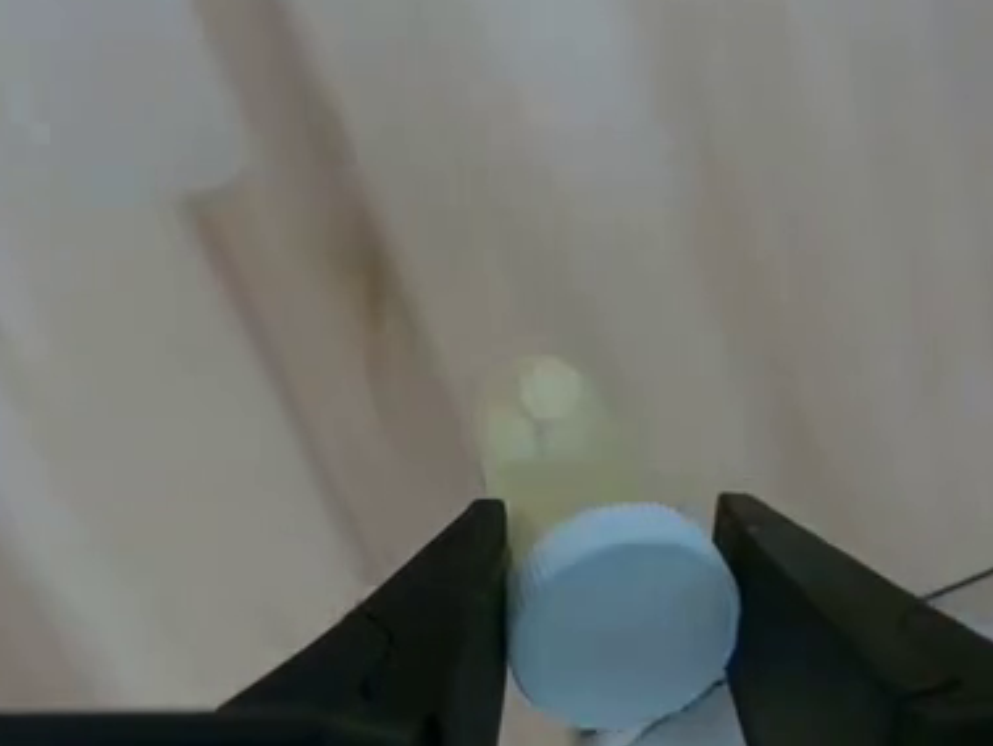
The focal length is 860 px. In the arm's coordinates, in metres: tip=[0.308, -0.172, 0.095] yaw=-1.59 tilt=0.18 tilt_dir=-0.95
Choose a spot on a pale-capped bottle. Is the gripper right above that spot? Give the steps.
Pale-capped bottle: at (623, 621)
Going straight down, the gripper lands at: (606, 536)
Gap right in the picture ~ -0.002 m
Gap up in the picture ~ -0.001 m
Picture right, in the arm's axes = (cos(yaw), sin(yaw)) = (cos(-1.59), sin(-1.59)) = (-0.019, -1.000)
Picture up, in the arm's axes = (-sin(yaw), cos(yaw)) = (1.000, -0.019)
Move = gap right * picture right + gap up * picture up = -0.002 * (-0.019, -1.000) + (-0.001) * (1.000, -0.019) = (-0.001, 0.002) m
Target = tip + move = (0.308, -0.172) + (-0.001, 0.002) = (0.307, -0.170) m
Length of the move = sqrt((-0.001)**2 + 0.002**2) = 0.002 m
Lined up (within 0.02 m)? 0.002 < 0.02, so yes
